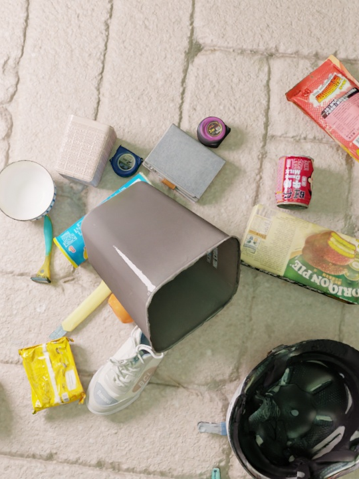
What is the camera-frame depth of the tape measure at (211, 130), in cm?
118.0
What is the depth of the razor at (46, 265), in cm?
117.6
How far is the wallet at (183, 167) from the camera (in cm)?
117.6
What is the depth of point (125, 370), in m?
1.069
